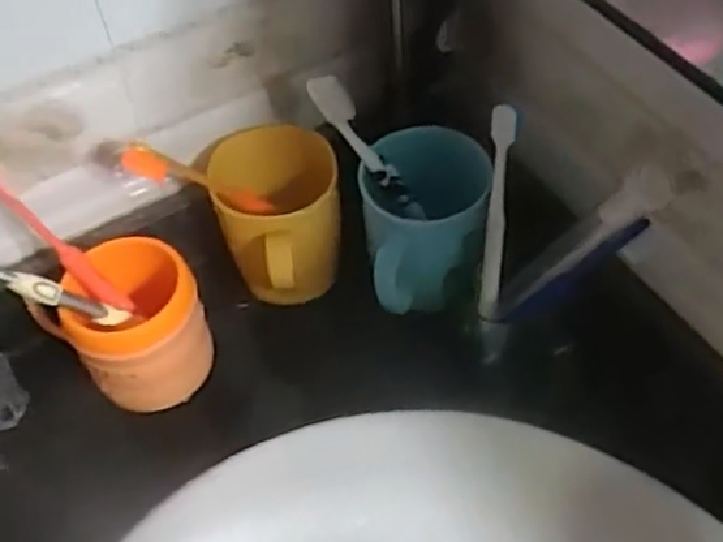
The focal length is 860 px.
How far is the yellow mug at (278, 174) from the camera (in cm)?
57.7
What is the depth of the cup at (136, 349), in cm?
53.8
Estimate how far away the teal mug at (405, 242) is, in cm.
55.8
